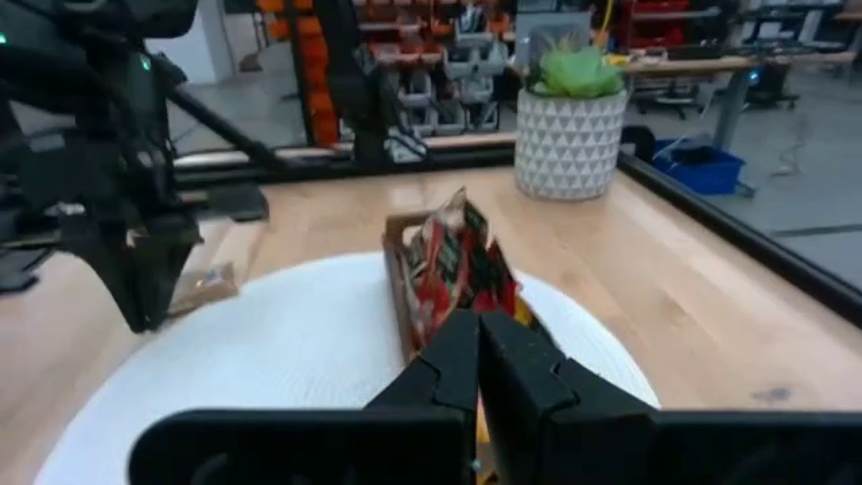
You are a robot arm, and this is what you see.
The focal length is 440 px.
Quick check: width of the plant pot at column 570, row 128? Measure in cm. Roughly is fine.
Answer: 13 centimeters
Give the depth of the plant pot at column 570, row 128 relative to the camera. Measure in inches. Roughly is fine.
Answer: 20 inches
